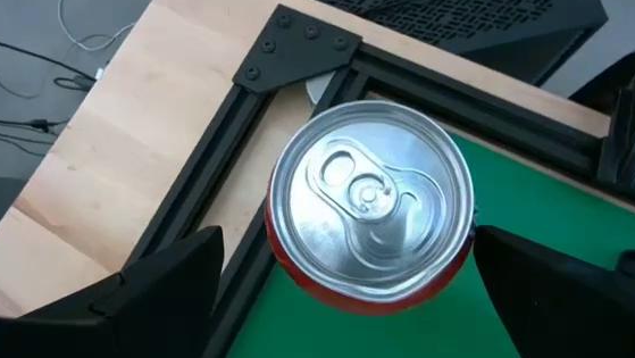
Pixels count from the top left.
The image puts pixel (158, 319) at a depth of 2.8 inches.
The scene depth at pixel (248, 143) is 8.0 inches.
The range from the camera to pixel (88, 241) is 7.6 inches.
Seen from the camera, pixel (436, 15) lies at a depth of 21.1 inches.
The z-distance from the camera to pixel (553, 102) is 7.8 inches.
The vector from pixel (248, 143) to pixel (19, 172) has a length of 47.7 inches.
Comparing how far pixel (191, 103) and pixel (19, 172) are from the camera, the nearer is pixel (191, 103).
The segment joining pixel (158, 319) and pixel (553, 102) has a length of 8.4 inches.
